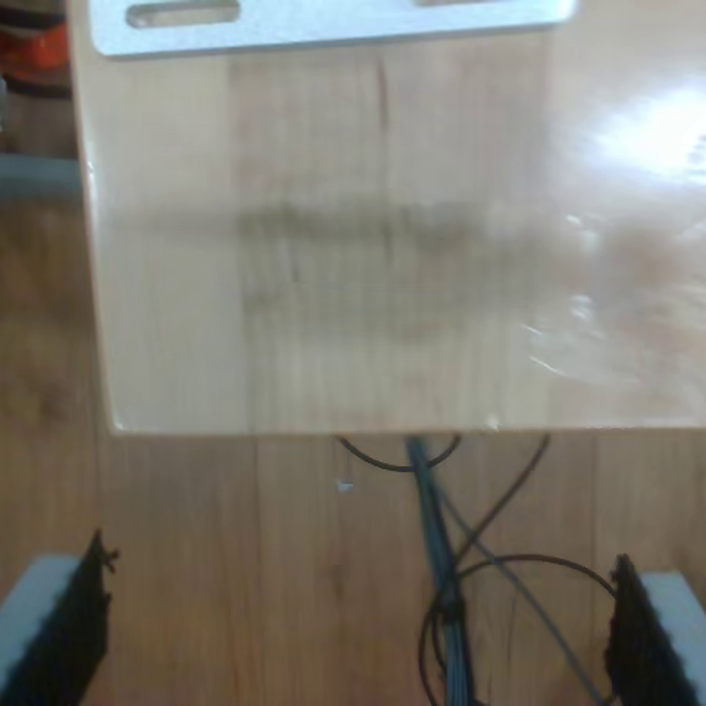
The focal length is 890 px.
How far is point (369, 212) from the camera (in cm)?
25.5
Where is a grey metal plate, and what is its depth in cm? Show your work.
Location: (331, 28)
Endpoints: (91, 27), (537, 27)
Size in the image = 537 - 91 = 446 px
Physical size ~ 11.9 cm
Depth = focal length * physical size / size in the image = 890 * 11.9 / 446 = 23.7 cm
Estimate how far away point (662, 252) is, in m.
0.250
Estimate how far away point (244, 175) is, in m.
0.255
